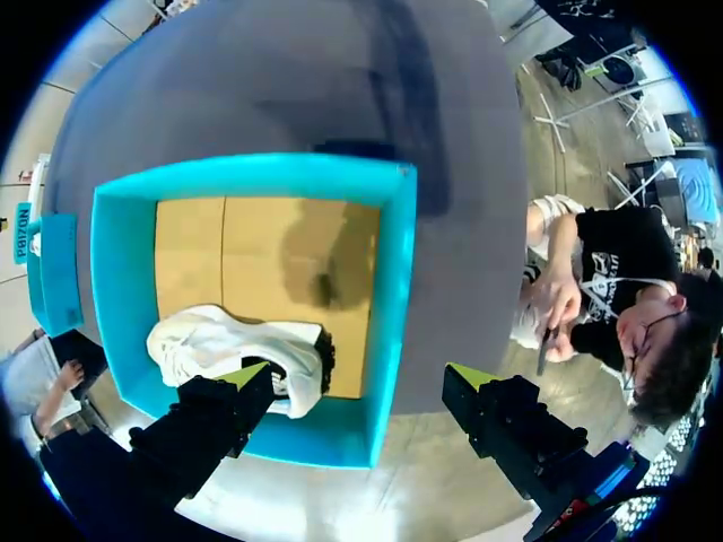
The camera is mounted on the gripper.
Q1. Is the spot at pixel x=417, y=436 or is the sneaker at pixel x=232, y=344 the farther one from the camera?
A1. The spot at pixel x=417, y=436.

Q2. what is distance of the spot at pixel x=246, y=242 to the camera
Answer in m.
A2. 0.291m.

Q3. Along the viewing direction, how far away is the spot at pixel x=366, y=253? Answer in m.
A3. 0.300m.

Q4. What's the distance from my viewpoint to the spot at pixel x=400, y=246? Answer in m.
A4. 0.173m.

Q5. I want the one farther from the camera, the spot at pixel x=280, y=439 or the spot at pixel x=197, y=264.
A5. The spot at pixel x=197, y=264.

